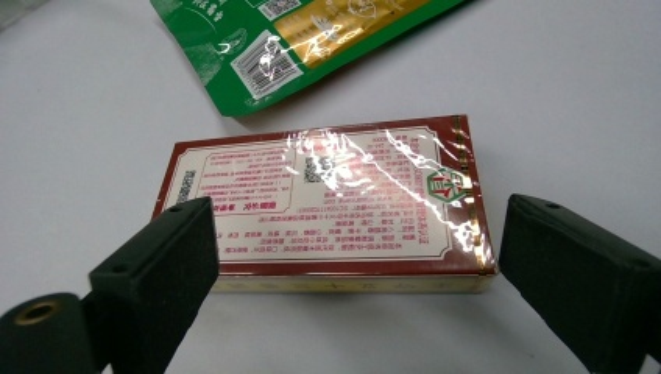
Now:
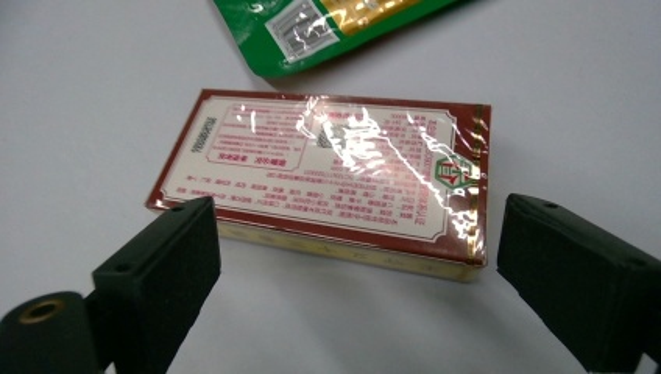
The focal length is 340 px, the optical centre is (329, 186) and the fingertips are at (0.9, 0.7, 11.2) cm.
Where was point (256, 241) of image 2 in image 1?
[258, 290]
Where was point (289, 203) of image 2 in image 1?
[287, 245]
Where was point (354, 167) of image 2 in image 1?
[347, 197]
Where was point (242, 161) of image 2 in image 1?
[230, 210]
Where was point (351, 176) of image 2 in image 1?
[346, 207]
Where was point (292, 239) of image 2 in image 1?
[296, 281]
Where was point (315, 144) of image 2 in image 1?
[303, 180]
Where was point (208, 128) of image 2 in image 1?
[188, 182]
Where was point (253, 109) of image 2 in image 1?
[232, 156]
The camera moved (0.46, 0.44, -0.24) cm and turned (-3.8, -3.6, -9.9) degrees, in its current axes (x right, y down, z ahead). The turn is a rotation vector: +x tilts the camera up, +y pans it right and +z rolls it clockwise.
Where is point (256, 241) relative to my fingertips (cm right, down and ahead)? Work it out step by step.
In image 1: (258, 290)
Lens distortion: small
With the camera's turn undone = (258, 290) rotated by (3.8, 3.6, 9.9) degrees = (267, 253)
Disparity in y = 253 - 241 = 12 px
Pixels from centre = 253 - 186 = 67 px
Depth = (focal length * move down - pixels from centre * move ahead) / disparity = (340 * 0.44 - 67 * (-0.24)) / 12 = (149.6 - (-16.08)) / 12 = 165.68 / 12 = 13.8 cm
Right of the camera = (x - centre x) * depth / focal length = (256 - 329) * 13.8 / 340 = -3.0 cm
Down from the camera = (y - centre y) * depth / focal length = (241 - 186) * 13.8 / 340 = 2.2 cm
Offset = (right, down, depth) - fingertips = (-3.0, 2.2, 13.8) - (0.9, 0.7, 11.2) = (-3.9, 1.5, 2.6) cm
Is that point where the fingertips would close? no
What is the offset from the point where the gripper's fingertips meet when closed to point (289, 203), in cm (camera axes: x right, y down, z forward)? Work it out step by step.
In image 1: (287, 245)
Lens distortion: small
With the camera's turn undone = (287, 245) rotated by (3.8, 3.6, 9.9) degrees = (301, 216)
Disparity in y = 216 - 203 = 13 px
Pixels from centre = 216 - 186 = 30 px
Depth = (focal length * move down - pixels from centre * move ahead) / disparity = (340 * 0.44 - 30 * (-0.24)) / 13 = (149.6 - (-7.2)) / 13 = 156.8 / 13 = 12.1 cm
Right of the camera = (x - centre x) * depth / focal length = (289 - 329) * 12.1 / 340 = -1.4 cm
Down from the camera = (y - centre y) * depth / focal length = (203 - 186) * 12.1 / 340 = 0.6 cm
Offset = (right, down, depth) - fingertips = (-1.4, 0.6, 12.1) - (0.9, 0.7, 11.2) = (-2.3, -0.1, 0.9) cm
Is that point where the fingertips would close? maybe
